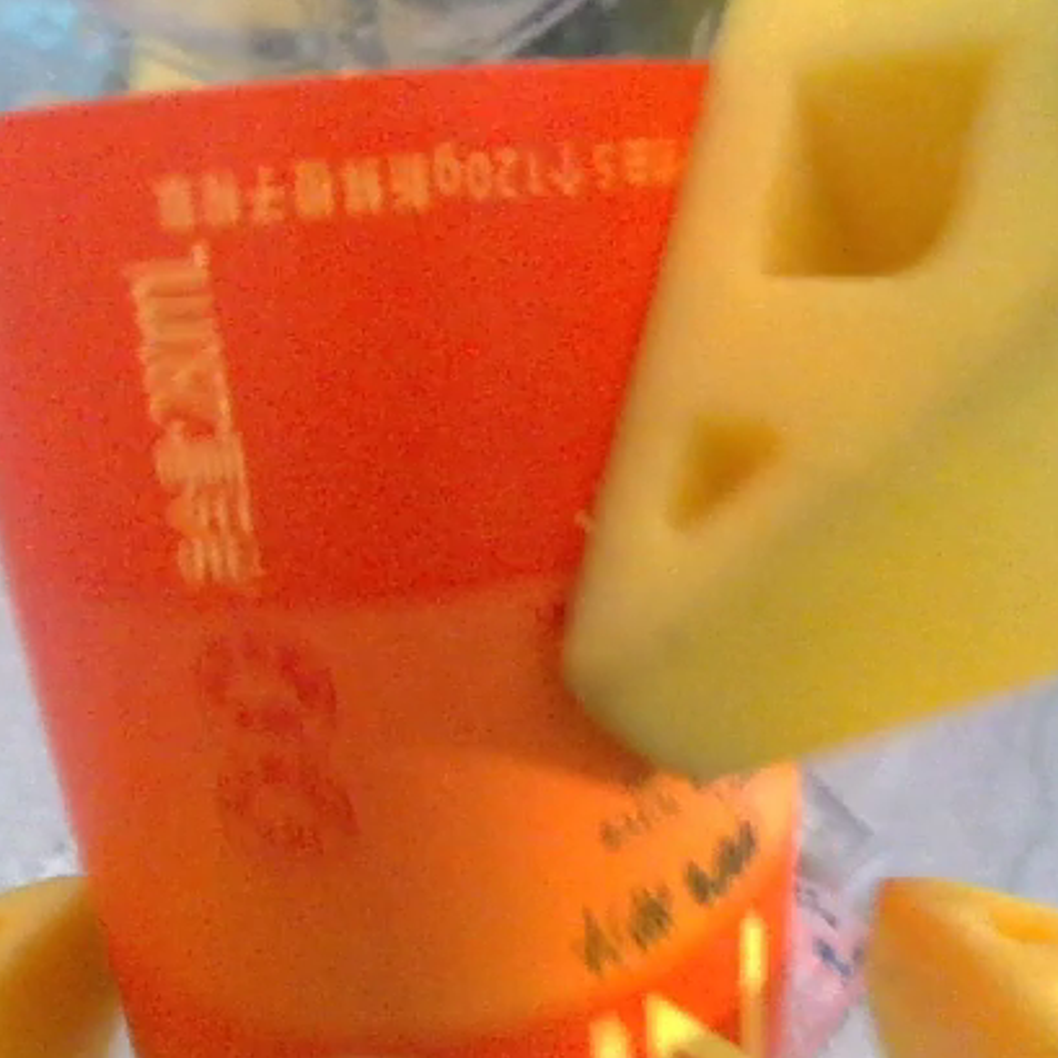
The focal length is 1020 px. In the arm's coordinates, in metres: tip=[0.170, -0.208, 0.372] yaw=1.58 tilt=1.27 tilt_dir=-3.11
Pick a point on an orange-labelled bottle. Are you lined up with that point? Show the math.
Orange-labelled bottle: pixel (373, 572)
Spot straight below the gripper: (495, 933)
Offset right in the image ≈ -0.004 m
Offset up in the image ≈ -0.007 m (as if seen from straight overhead; perspective puts the point's pixel above the landing spot)
Image right, in the arm's axes = (cos(yaw), sin(yaw)) = (cos(1.58), sin(1.58)) = (-0.009, 1.000)
Image up, in the arm's axes = (-sin(yaw), cos(yaw)) = (-1.000, -0.009)
Move = offset right × image right + offset up × image up = -0.004 × (-0.009, 1.000) + (-0.007) × (-1.000, -0.009) = (0.007, -0.004) m
Goal = tip + move = (0.170, -0.208) + (0.007, -0.004) = (0.177, -0.212) m
Length of the move = √(0.007² + (-0.004)²) = 0.008 m
Lined up (within 0.02 m)? 0.008 < 0.02, so yes
